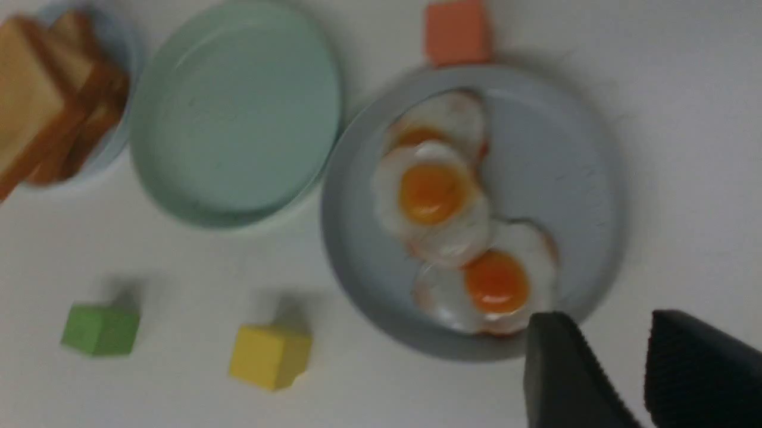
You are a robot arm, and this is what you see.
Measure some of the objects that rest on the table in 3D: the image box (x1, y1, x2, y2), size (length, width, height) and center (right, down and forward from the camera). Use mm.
- gray plate: [321, 66, 624, 360]; [180, 176, 15]; [50, -3, 331] mm
- yellow cube: [229, 325, 312, 391]; [37, 36, 37]; [-67, 90, 348] mm
- green cube: [61, 305, 140, 357]; [37, 35, 35]; [-203, 85, 407] mm

